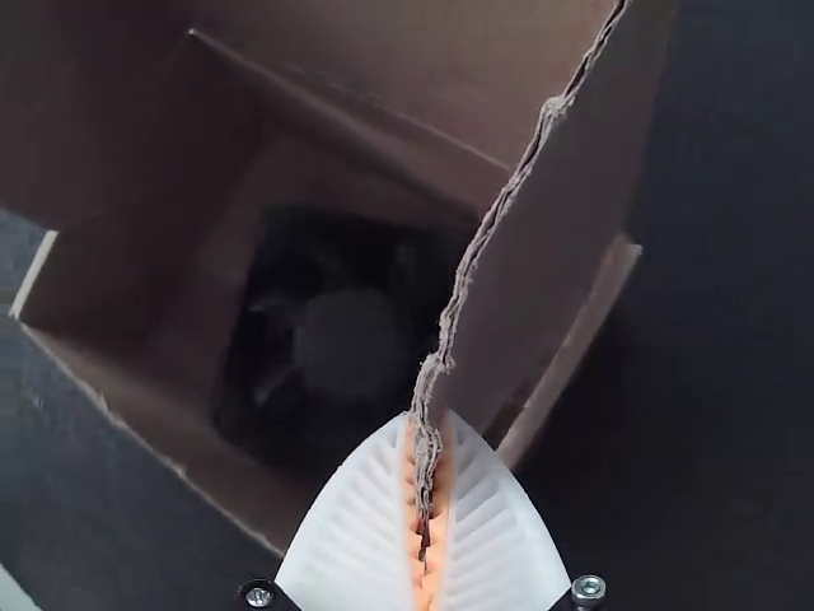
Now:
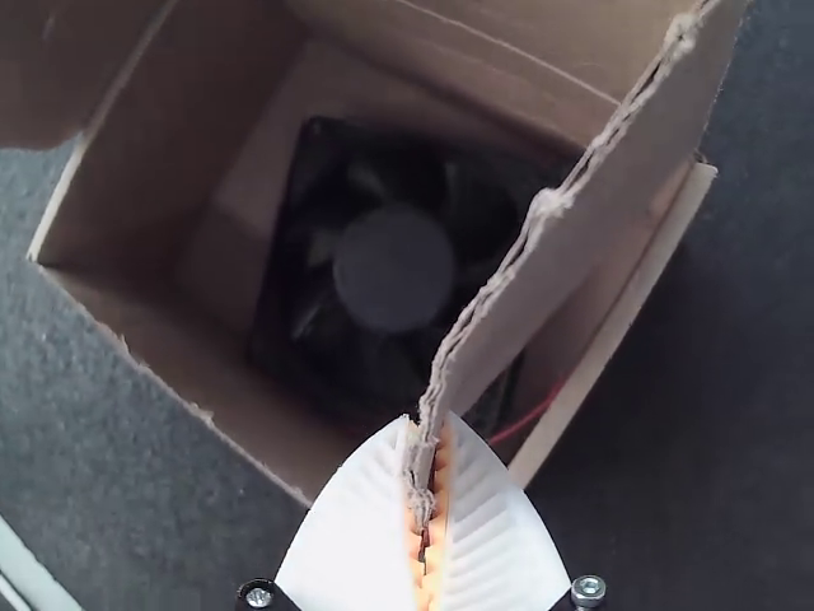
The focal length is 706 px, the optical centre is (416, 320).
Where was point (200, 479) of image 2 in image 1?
[179, 531]
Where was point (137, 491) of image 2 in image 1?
[123, 542]
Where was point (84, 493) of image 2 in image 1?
[74, 542]
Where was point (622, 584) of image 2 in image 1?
out of view
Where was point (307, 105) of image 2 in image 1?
[269, 190]
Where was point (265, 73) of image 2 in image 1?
[230, 160]
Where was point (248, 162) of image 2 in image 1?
[217, 243]
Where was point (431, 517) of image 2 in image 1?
moved
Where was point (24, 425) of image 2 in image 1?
[17, 479]
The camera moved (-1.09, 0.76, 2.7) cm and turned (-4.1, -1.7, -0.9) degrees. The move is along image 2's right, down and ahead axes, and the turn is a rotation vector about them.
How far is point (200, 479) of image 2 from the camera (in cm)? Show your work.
Match in image 1: (179, 531)
Lens distortion: too large to triangulate
Estimated depth ≈ 28.6 cm
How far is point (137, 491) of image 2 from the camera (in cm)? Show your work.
Match in image 1: (123, 542)
Lens distortion: too large to triangulate
Estimated depth ≈ 29.6 cm
